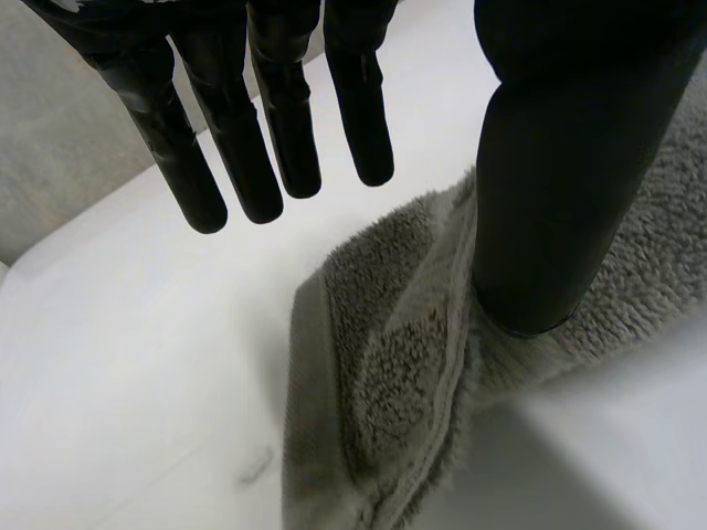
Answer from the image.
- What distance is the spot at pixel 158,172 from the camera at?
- 22.8 inches
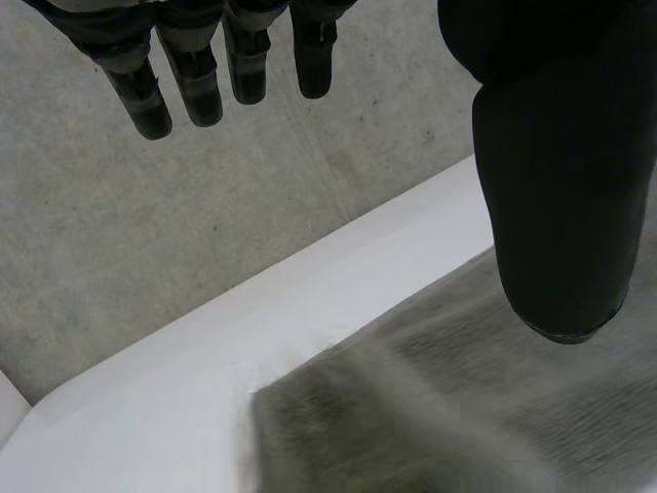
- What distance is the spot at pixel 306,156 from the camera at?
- 26.7 inches
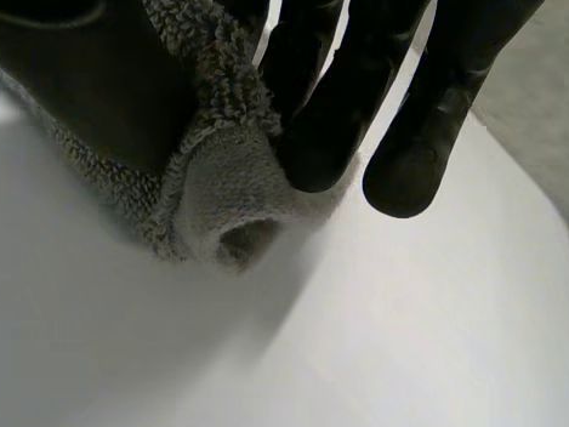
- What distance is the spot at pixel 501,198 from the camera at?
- 17.9 inches
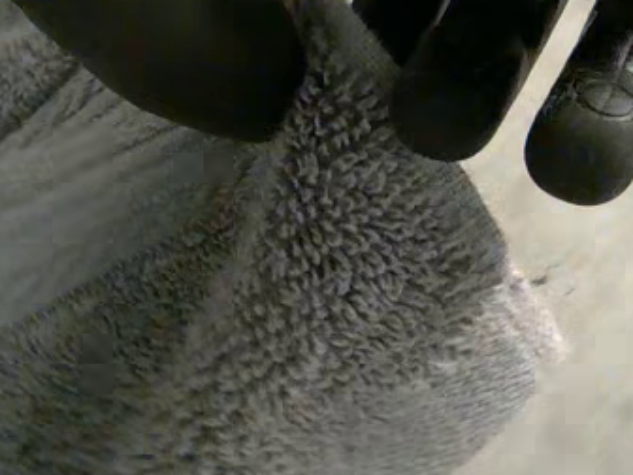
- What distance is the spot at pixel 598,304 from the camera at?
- 19.6 inches
